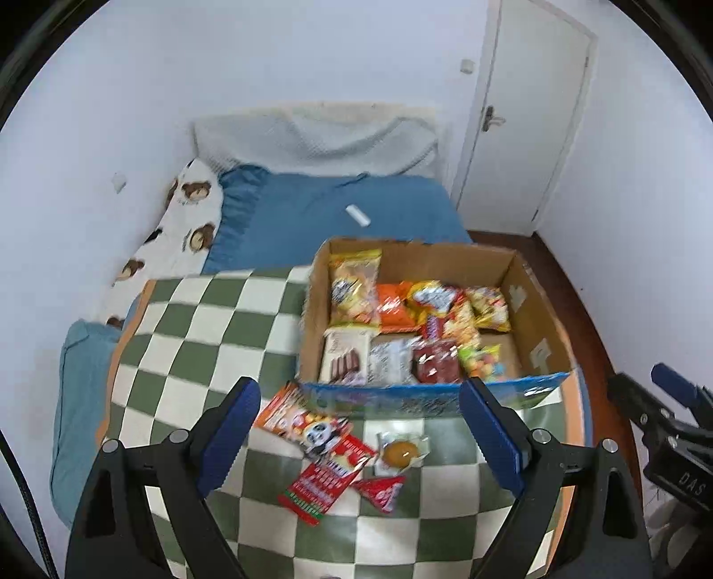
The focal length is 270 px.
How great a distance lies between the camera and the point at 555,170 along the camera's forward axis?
4.967 ft

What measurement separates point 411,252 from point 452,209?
1.048 metres

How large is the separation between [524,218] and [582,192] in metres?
0.607

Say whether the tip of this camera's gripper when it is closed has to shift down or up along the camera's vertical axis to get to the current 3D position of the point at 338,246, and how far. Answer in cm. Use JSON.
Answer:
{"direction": "up", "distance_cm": 12.1}

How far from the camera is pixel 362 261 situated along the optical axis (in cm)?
40.6

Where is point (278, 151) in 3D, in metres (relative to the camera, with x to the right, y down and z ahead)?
(-0.458, -0.863, 1.365)

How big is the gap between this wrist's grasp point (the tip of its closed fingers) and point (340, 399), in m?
0.165

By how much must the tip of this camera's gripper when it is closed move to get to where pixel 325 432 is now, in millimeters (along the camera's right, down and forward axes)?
(-41, 129, 184)

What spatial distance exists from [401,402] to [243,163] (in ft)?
5.276

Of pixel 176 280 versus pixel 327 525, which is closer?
pixel 327 525

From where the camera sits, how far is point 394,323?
410mm

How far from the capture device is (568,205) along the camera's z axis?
5.018ft

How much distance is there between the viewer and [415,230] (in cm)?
117.3

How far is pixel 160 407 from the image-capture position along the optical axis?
316 mm

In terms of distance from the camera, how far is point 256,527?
0.798 ft

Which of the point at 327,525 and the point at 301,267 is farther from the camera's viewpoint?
the point at 301,267

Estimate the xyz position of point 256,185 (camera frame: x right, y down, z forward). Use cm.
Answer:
(-55.7, -63.7, 133.3)

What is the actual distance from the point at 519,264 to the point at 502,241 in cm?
184.2

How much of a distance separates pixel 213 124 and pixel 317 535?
1.796 metres

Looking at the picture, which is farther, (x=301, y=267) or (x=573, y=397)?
(x=301, y=267)

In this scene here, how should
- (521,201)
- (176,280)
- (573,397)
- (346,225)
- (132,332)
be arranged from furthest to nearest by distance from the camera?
(521,201) → (346,225) → (176,280) → (132,332) → (573,397)

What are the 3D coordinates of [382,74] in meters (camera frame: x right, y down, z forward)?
(0.131, -1.235, 1.111)

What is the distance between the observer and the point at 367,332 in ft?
1.243

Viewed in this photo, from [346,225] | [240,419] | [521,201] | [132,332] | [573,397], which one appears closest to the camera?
[240,419]

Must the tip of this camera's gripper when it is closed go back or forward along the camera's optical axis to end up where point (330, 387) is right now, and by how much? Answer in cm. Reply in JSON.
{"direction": "forward", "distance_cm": 12.6}

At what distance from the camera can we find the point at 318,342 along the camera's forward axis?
36.3 cm

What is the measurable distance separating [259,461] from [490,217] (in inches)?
85.95
